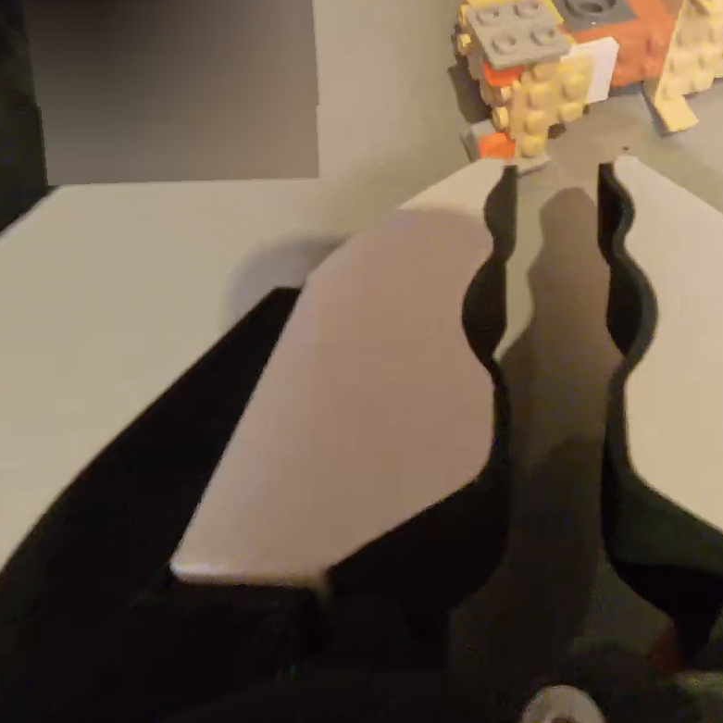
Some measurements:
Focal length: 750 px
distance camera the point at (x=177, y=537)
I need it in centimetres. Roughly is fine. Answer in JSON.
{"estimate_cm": 8}
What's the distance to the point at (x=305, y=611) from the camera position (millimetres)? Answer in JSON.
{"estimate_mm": 70}
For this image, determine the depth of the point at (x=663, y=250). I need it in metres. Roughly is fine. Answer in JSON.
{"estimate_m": 0.09}
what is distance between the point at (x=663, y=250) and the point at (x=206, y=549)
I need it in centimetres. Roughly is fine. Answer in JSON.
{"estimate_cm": 6}
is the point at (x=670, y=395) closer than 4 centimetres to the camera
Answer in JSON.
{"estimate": false}
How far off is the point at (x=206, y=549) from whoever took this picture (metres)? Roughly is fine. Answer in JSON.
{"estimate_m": 0.07}
